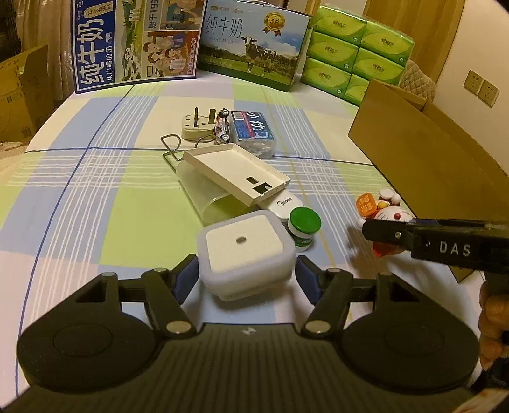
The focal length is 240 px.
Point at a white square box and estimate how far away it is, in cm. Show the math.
Location: (245, 251)
Opposite edges: (199, 270), (293, 241)
Apparent size = √((293 − 199)² + (270 − 241)²) = 98 px
Actual size ≈ 5.9 cm
Depth = focal length × actual size ÷ apparent size = 240 × 5.9 ÷ 98 = 14.4 cm
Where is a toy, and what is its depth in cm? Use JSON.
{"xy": [386, 216], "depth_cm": 17.6}
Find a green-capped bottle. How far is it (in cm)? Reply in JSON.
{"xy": [304, 222], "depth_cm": 20.6}
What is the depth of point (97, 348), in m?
0.043
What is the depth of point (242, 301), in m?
0.178
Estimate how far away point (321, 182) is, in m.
0.307
